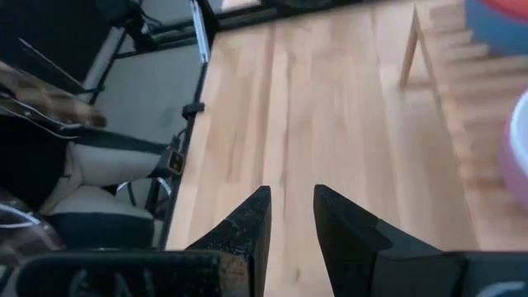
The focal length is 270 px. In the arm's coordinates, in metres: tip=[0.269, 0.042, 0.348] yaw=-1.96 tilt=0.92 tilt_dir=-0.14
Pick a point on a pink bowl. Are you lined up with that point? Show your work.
Pink bowl: at (514, 152)
Spot straight below the gripper: (343, 272)
Offset right in the image ≈ 0.150 m
Offset up in the image ≈ 0.061 m
Image right, in the arm's axes = (cos(yaw), sin(yaw)) = (cos(-1.96), sin(-1.96)) = (-0.379, -0.925)
Image up, in the arm's axes = (-sin(yaw), cos(yaw)) = (0.925, -0.379)
Move = offset right · image right + offset up · image up = 0.150 · (-0.379, -0.925) + 0.061 · (0.925, -0.379) = (0.000, -0.162) m
Target = tip + move = (0.269, 0.042) + (0.000, -0.162) = (0.269, -0.120) m
Distance to move = √(0.000² + (-0.162)²) = 0.162 m
Lined up (within 0.02 m)? 0.162 ≥ 0.02, so no
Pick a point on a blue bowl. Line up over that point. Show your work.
Blue bowl: at (499, 29)
Spot straight below the gripper: (343, 272)
Offset right in the image ≈ 0.195 m
Offset up in the image ≈ 0.200 m
Image right, in the arm's axes = (cos(yaw), sin(yaw)) = (cos(-1.96), sin(-1.96)) = (-0.379, -0.925)
Image up, in the arm's axes = (-sin(yaw), cos(yaw)) = (0.925, -0.379)
Move = offset right · image right + offset up · image up = 0.195 · (-0.379, -0.925) + 0.200 · (0.925, -0.379) = (0.111, -0.256) m
Target = tip + move = (0.269, 0.042) + (0.111, -0.256) = (0.380, -0.214) m
Distance to move = √(0.111² + (-0.256)²) = 0.279 m
Lined up before moving (within 0.02 m)? 0.279 ≥ 0.02, so no
